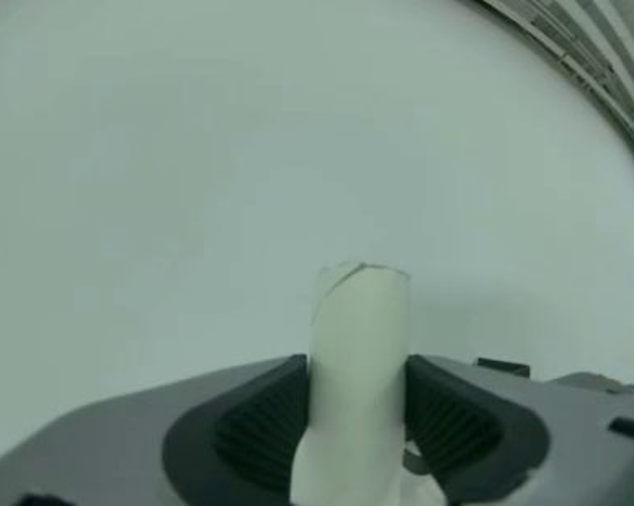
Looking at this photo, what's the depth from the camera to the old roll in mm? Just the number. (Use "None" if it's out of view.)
102
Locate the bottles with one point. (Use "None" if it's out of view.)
None
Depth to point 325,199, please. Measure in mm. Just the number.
303
